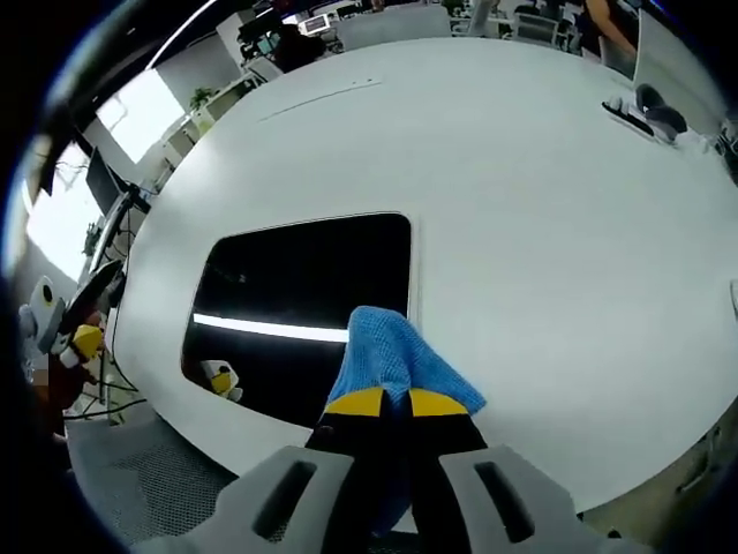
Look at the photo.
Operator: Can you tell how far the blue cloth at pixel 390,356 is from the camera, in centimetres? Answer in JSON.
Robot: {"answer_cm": 12.1}
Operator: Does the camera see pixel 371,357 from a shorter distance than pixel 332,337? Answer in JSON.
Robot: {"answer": true}
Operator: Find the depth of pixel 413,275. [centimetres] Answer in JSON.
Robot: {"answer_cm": 16.0}
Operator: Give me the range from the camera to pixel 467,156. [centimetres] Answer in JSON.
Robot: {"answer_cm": 20.3}
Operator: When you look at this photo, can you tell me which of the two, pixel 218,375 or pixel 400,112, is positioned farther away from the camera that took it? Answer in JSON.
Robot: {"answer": "pixel 400,112"}
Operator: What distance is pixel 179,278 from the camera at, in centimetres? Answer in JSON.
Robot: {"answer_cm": 23.9}
